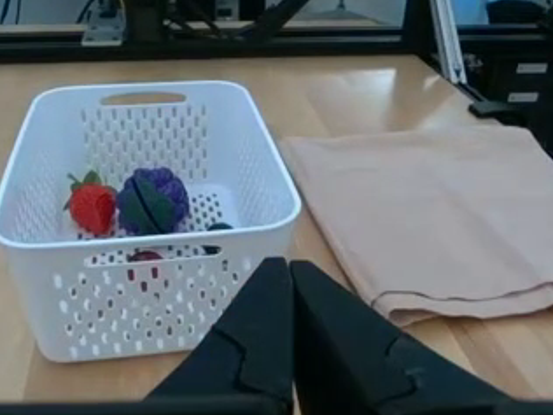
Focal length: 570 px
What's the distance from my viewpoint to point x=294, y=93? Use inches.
24.1 inches

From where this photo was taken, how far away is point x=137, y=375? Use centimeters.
28.5 centimeters

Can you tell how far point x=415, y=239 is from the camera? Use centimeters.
38.3 centimeters

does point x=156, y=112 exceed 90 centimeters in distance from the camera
Nope

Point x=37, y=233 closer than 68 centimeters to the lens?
Yep

